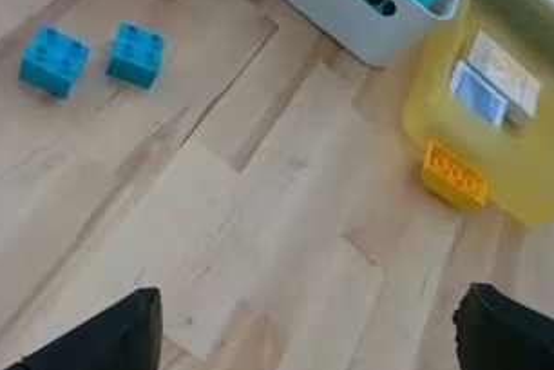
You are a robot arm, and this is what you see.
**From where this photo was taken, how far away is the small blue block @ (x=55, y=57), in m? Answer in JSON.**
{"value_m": 0.361}

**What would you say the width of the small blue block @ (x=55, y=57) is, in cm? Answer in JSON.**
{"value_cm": 3.2}

